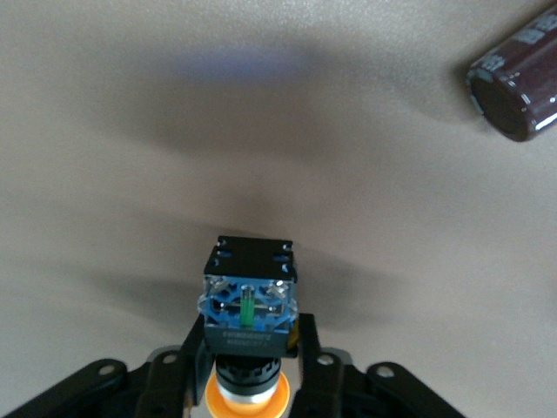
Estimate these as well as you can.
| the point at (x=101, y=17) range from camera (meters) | 0.11 |
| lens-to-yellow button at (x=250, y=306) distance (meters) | 0.13 |
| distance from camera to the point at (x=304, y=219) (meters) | 0.14 |
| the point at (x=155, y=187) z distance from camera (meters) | 0.13 |
